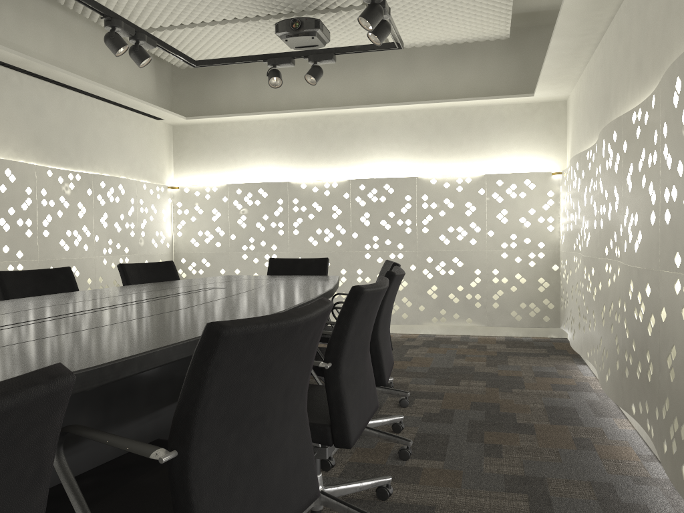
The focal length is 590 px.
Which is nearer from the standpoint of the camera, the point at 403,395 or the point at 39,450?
the point at 39,450

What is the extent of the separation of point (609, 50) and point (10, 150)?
147 inches

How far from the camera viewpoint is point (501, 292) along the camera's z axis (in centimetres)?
520

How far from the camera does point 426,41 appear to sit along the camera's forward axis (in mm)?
4896

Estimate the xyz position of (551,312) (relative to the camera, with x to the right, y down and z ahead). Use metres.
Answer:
(1.75, 0.47, 4.96)

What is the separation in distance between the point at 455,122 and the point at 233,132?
83.4 inches

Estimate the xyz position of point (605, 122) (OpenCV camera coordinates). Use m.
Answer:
(1.49, -0.76, 3.35)

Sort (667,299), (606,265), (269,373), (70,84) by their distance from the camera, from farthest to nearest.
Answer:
(70,84)
(606,265)
(667,299)
(269,373)

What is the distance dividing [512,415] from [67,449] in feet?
7.04

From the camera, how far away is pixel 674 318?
6.28ft

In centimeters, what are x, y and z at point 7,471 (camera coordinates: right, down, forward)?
(-33, 21, 58)

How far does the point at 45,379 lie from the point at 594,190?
10.7 feet

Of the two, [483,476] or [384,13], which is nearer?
[483,476]

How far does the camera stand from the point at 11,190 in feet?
12.5

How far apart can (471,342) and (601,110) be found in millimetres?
2195

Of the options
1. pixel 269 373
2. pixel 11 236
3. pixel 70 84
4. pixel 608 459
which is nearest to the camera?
pixel 269 373

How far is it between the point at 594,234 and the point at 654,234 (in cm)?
123

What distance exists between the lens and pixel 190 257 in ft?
18.8

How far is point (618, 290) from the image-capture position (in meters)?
2.75

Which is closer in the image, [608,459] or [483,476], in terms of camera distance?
[483,476]

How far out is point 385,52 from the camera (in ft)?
17.6

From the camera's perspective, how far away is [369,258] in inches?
210

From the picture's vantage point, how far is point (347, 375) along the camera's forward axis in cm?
166
